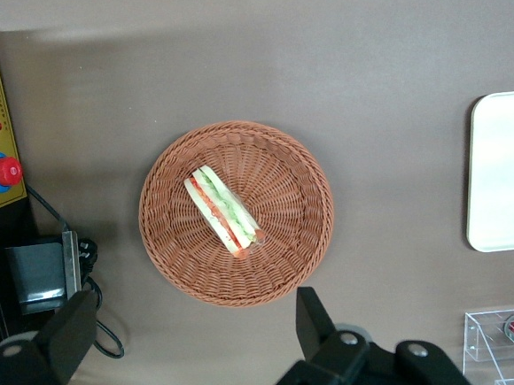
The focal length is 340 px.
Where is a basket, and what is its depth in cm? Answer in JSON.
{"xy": [287, 252], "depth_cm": 57.1}
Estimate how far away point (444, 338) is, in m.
0.625
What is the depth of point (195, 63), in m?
0.525
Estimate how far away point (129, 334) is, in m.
0.616
